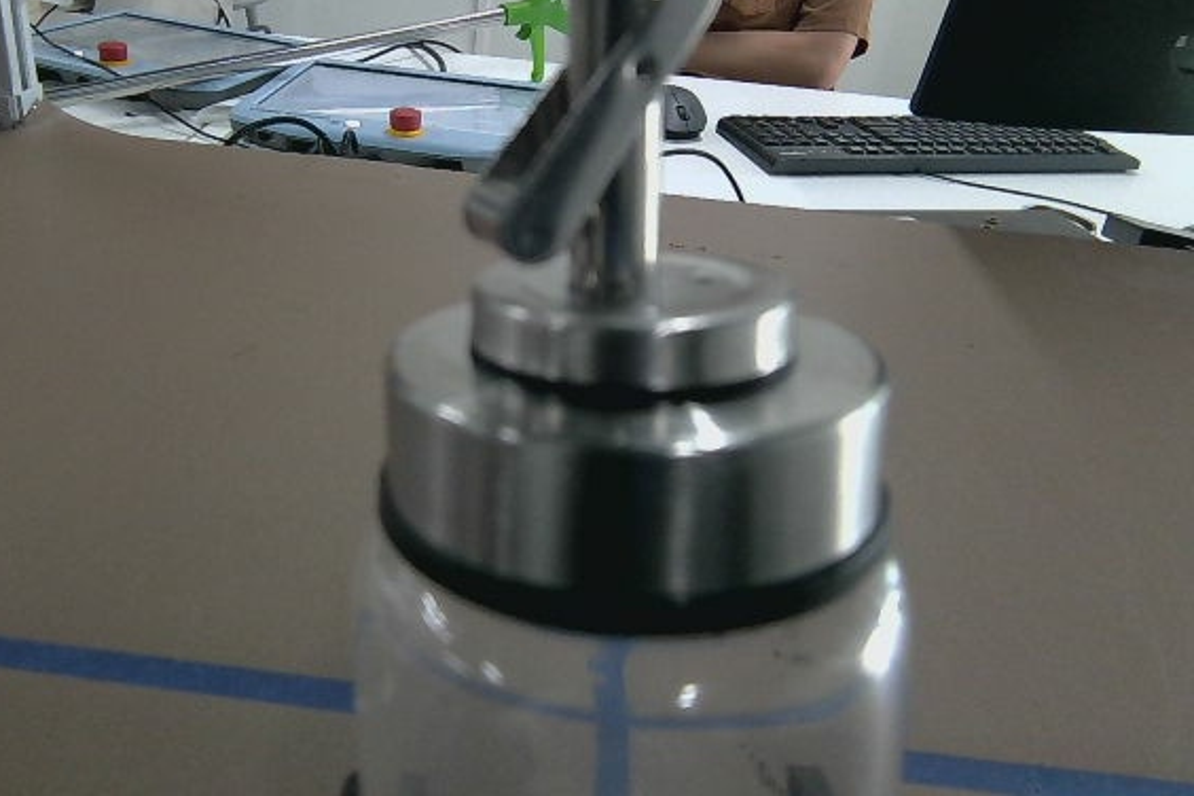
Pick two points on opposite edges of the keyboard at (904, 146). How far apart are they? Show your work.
True size ≈ 43.3 cm
Endpoints: (733, 144), (1116, 149)
Size in pixels = sqrt((1116 - 733)^2 + (149 - 144)^2) = 383 px
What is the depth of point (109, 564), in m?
0.303
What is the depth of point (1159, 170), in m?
1.087
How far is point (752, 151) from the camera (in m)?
1.005
